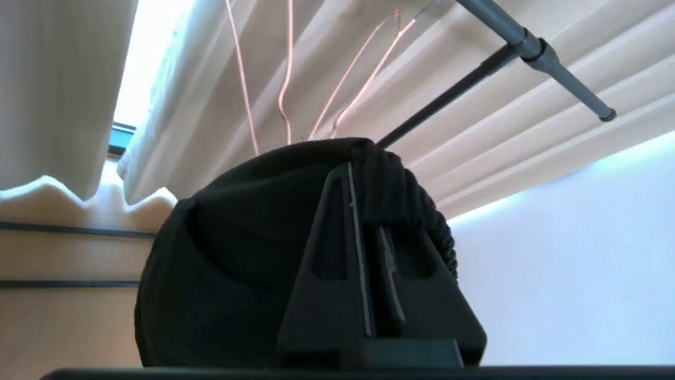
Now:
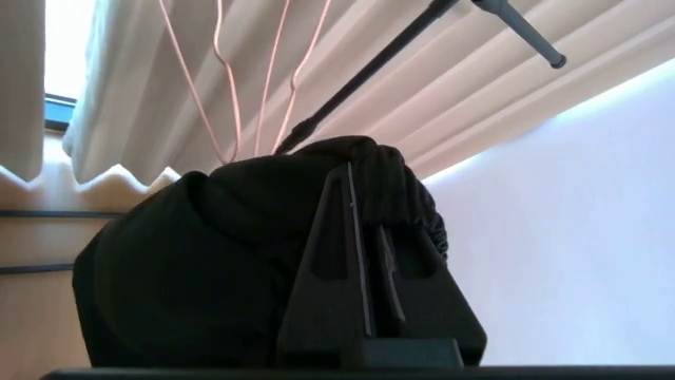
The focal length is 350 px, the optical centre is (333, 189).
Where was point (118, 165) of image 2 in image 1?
[164, 188]
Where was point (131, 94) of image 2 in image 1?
[186, 126]
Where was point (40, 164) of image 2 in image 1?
[97, 185]
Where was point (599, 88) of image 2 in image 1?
[644, 136]
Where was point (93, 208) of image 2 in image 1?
[138, 228]
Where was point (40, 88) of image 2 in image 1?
[110, 119]
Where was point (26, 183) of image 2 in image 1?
[83, 202]
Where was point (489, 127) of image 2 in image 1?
[526, 169]
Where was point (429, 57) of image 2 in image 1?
[470, 102]
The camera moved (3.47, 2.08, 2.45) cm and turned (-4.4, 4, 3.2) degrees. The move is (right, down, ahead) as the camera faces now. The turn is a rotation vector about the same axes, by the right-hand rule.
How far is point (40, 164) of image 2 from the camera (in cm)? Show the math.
Match in image 1: (97, 185)
Lens distortion: small
Without the rotation = (97, 185) rotated by (4.4, -4, -3.2) degrees = (58, 172)
Disparity in x = 58 - 40 = 18 px
Pixels from centre = 58 - 333 = -275 px
Depth = (focal length · move right - pixels from centre · move ahead) / disparity = (350 · 3.47 - (-275) · 2.45) / 18 = (1214.5 - (-673.75)) / 18 = 1888.25 / 18 = 104.9 cm
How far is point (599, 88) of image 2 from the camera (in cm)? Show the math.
Match in image 1: (644, 136)
Lens distortion: small
Without the rotation = (644, 136) rotated by (4.4, -4, -3.2) degrees = (603, 96)
Disparity in y = 96 - 88 = 8 px, too small to triangulate
Depth by eye ≈ 115.3 cm
